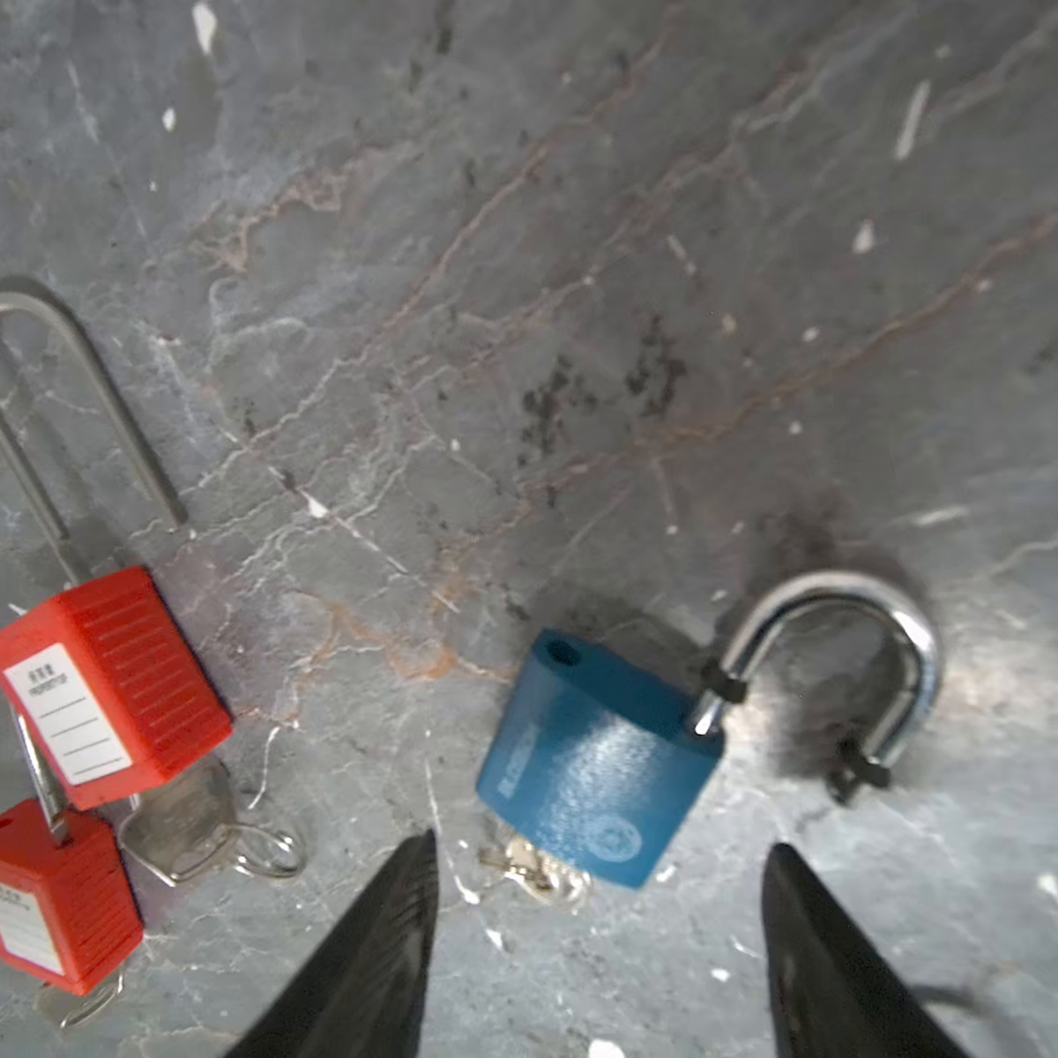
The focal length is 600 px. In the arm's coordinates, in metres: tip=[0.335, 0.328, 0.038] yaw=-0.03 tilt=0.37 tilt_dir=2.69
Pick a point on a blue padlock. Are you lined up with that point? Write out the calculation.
Blue padlock: pixel (601, 760)
Spot straight below the gripper: (613, 813)
Gap right in the image ≈ -0.002 m
Gap up in the image ≈ 0.011 m
Image right, in the arm's axes = (cos(yaw), sin(yaw)) = (cos(-0.03), sin(-0.03)) = (1.000, -0.030)
Image up, in the arm's axes = (-sin(yaw), cos(yaw)) = (0.030, 1.000)
Move = gap right × image right + gap up × image up = -0.002 × (1.000, -0.030) + 0.011 × (0.030, 1.000) = (-0.002, 0.011) m
Goal = tip + move = (0.335, 0.328) + (-0.002, 0.011) = (0.333, 0.339) m
Distance to move = √((-0.002)² + 0.011²) = 0.011 m
Lined up (within 0.02 m)? 0.011 < 0.02, so yes
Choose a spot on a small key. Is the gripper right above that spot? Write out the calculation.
Small key: pixel (535, 875)
Spot straight below the gripper: (613, 813)
Gap right in the image ≈ -0.022 m
Gap up in the image ≈ -0.035 m
Image right, in the arm's axes = (cos(yaw), sin(yaw)) = (cos(-0.03), sin(-0.03)) = (1.000, -0.030)
Image up, in the arm's axes = (-sin(yaw), cos(yaw)) = (0.030, 1.000)
Move = gap right × image right + gap up × image up = -0.022 × (1.000, -0.030) + (-0.035) × (0.030, 1.000) = (-0.023, -0.034) m
Goal = tip + move = (0.335, 0.328) + (-0.023, -0.034) = (0.312, 0.294) m
Distance to move = √((-0.023)² + (-0.034)²) = 0.041 m
Lined up (within 0.02 m)? 0.041 ≥ 0.02, so no
